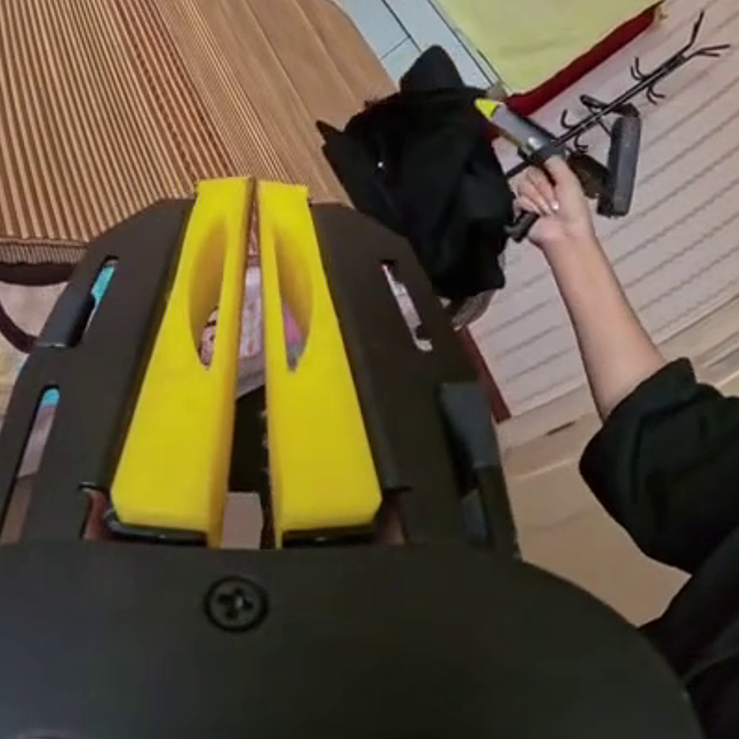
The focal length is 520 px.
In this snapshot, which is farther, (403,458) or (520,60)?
(520,60)

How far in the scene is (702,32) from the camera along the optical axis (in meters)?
2.10

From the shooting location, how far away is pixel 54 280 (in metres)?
0.26

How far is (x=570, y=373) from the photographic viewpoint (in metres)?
2.89

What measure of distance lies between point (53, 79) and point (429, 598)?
424 mm

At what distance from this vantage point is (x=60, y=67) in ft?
1.04

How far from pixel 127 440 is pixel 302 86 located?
0.86 metres

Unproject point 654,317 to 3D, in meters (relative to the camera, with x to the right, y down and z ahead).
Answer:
(1.497, -0.179, 2.608)

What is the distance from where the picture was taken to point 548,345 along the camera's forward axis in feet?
9.59

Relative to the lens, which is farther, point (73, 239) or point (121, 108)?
point (121, 108)

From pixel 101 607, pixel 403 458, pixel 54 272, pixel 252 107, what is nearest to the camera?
pixel 101 607

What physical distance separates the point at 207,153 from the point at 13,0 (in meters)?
0.23

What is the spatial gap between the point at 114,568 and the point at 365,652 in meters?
0.03

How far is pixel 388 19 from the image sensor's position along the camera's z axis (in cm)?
220.1

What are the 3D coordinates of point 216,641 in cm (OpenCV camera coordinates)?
(-1.4, 3.0, 5.3)

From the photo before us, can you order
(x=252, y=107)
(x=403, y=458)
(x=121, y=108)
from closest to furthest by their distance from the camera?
1. (x=403, y=458)
2. (x=121, y=108)
3. (x=252, y=107)

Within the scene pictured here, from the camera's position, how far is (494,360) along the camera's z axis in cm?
305.6

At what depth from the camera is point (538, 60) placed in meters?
2.18

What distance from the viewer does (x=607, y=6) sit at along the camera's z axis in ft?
6.56

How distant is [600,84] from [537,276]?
3.517 feet

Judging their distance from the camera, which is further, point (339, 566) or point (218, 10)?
point (218, 10)

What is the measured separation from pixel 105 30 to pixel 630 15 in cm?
256.2

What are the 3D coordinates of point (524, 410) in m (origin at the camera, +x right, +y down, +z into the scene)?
(0.883, 0.262, 3.051)
